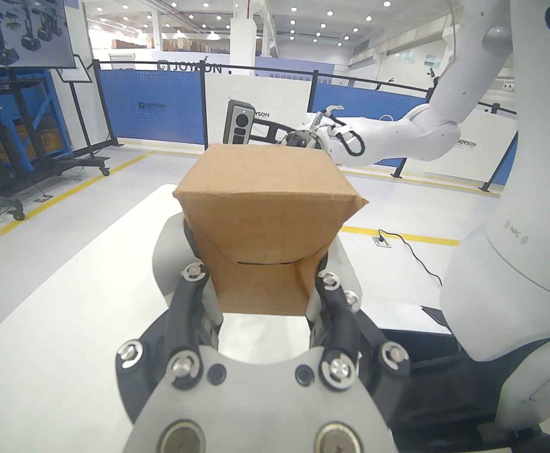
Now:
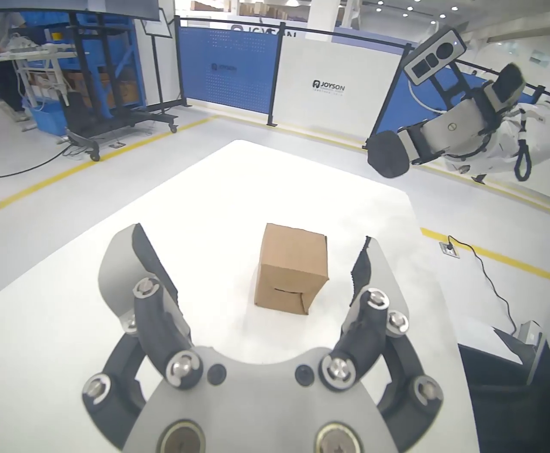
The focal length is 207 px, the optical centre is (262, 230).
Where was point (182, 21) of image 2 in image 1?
[103, 64]
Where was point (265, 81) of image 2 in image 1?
[195, 114]
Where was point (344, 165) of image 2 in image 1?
hidden
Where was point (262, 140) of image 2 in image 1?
hidden
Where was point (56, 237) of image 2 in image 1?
out of view
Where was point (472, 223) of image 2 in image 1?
[396, 214]
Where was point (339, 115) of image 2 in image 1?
hidden
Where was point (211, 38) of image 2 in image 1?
[135, 79]
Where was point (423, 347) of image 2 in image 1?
hidden
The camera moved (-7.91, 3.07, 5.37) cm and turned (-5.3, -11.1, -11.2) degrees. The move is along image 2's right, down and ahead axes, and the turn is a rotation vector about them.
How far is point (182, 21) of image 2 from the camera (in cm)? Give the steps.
Match in image 1: (103, 64)
Lens distortion: too large to triangulate
Estimated depth ≈ 269.8 cm
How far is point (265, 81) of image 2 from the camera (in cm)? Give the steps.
Match in image 1: (195, 114)
Lens distortion: small
Corrected for the turn = (195, 114) rotated by (5.3, 11.1, 11.2) degrees = (260, 84)
Shift in x = 260 − 265 = -5 px, too small to triangulate
Estimated depth ≈ 272.7 cm
